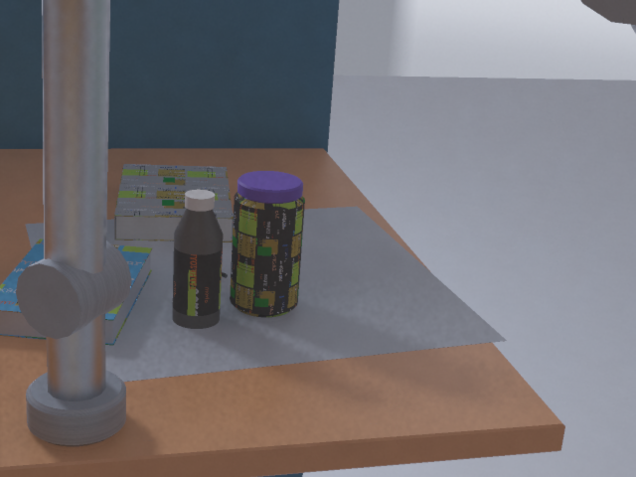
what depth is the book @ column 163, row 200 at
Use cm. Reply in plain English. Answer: Estimated at 133.2 cm.
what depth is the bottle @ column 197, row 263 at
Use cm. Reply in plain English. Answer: Estimated at 103.6 cm.
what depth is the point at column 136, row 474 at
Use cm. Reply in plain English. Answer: Estimated at 84.2 cm.
